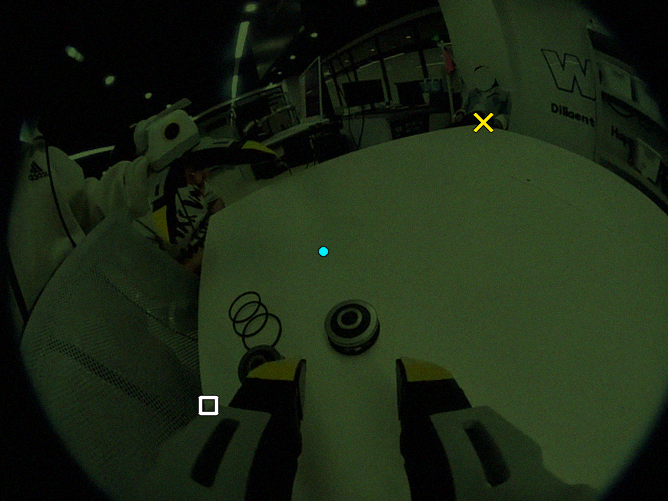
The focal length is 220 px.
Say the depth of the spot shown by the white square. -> 13.7 cm
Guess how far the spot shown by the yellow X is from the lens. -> 138.9 cm
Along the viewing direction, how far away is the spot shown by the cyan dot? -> 27.0 cm
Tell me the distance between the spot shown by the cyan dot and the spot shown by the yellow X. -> 204.6 cm
